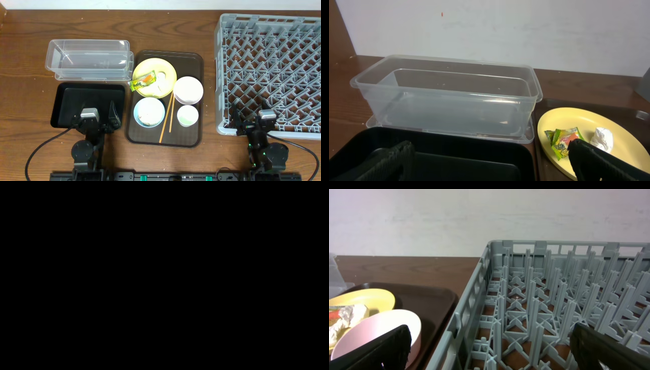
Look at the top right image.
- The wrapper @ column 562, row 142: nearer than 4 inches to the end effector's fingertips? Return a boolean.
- False
